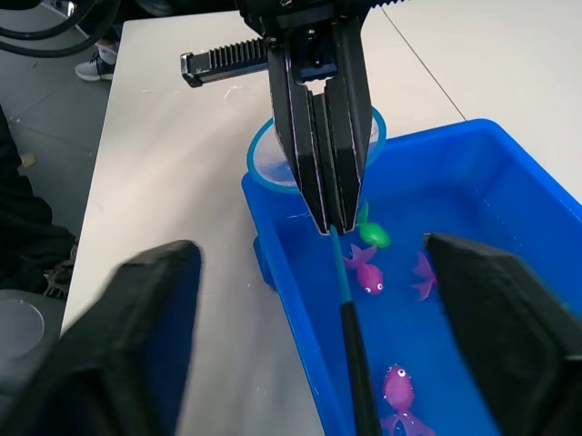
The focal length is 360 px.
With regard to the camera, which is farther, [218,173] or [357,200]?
[218,173]

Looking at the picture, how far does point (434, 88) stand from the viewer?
16.34 inches

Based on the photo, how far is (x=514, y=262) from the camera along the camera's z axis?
0.231ft

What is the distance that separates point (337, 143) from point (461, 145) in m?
0.195

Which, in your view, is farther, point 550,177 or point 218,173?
point 218,173

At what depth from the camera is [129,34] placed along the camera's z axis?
51.7 centimetres

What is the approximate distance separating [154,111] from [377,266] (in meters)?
0.305

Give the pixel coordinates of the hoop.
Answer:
(273, 154)

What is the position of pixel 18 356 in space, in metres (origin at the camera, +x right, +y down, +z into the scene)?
(-0.247, 0.128, 0.316)

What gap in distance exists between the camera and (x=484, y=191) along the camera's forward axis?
0.922 ft

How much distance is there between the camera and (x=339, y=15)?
12.7cm

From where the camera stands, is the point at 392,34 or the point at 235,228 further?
the point at 392,34

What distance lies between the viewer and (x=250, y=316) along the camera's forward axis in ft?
0.810

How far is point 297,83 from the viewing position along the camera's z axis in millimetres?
130

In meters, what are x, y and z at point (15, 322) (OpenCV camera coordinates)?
(-0.256, 0.099, 0.324)

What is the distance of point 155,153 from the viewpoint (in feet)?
1.180

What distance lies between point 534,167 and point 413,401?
0.572 ft

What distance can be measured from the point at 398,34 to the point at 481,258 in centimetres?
49.9
